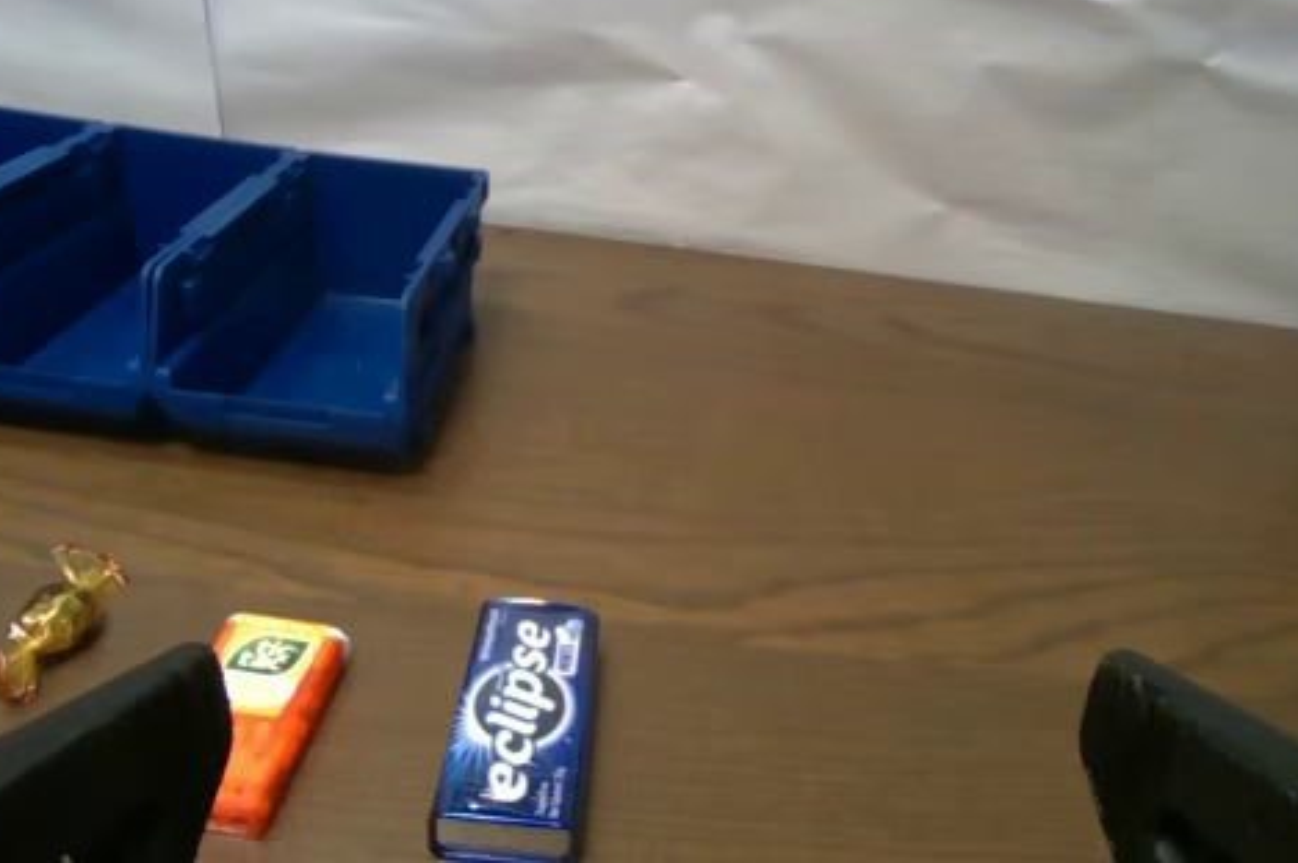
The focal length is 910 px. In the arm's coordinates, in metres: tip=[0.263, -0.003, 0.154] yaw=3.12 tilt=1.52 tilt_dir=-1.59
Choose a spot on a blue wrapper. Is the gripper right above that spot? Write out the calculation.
Blue wrapper: pixel (510, 795)
Where the gripper would land: below the image
Offset right in the image ≈ -0.025 m
Offset up in the image ≈ 0.072 m
Image right, in the arm's axes = (cos(yaw), sin(yaw)) = (cos(3.12), sin(3.12)) = (-1.000, 0.022)
Image up, in the arm's axes = (-sin(yaw), cos(yaw)) = (-0.022, -1.000)
Move = offset right × image right + offset up × image up = -0.025 × (-1.000, 0.022) + 0.072 × (-0.022, -1.000) = (0.023, -0.073) m
New position = tip + move = (0.263, -0.003) + (0.023, -0.073) = (0.286, -0.076) m
Length of the move = √(0.023² + (-0.073)²) = 0.077 m
Lined up (within 0.02 m)? 0.077 ≥ 0.02, so no
